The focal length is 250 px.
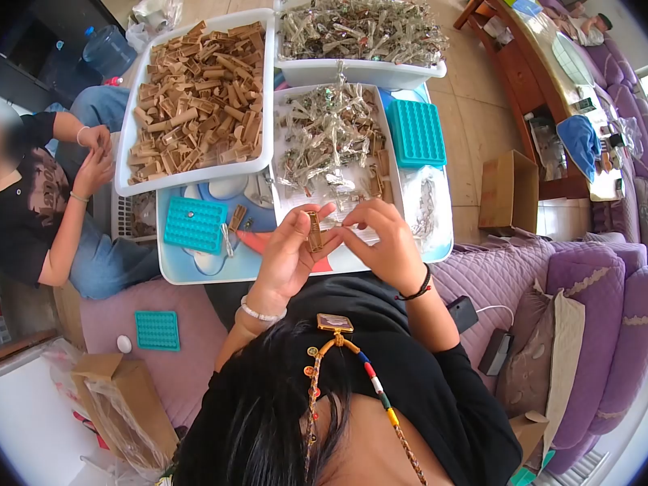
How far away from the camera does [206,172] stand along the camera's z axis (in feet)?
1.03

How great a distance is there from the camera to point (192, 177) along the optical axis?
312 mm

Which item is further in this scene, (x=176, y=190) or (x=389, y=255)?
(x=176, y=190)

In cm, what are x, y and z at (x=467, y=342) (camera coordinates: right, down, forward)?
(37.4, 26.0, 53.4)

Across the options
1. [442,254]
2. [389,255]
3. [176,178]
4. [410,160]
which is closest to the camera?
[389,255]

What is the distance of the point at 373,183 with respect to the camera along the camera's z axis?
1.424 feet

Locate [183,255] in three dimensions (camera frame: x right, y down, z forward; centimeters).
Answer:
(-26.9, 2.3, 42.2)

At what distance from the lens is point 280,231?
30.5cm

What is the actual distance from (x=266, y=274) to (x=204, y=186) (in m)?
0.26

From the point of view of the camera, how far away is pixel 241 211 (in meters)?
0.42

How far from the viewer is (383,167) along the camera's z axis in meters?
0.43

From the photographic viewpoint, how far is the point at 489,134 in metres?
1.04

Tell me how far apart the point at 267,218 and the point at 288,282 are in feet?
0.57

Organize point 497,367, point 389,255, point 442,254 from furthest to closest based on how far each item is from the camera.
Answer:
point 497,367, point 442,254, point 389,255

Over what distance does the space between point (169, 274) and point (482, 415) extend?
545mm

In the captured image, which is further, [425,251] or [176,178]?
[425,251]

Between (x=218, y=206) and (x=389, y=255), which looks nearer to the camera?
(x=389, y=255)

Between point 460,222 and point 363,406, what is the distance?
107.8 cm

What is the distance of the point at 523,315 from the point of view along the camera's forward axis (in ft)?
1.68

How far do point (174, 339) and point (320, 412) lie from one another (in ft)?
1.50

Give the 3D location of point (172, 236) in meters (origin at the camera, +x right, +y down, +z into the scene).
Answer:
(-0.294, -0.014, 0.417)

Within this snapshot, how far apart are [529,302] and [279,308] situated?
2.234 feet

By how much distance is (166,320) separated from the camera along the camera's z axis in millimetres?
485
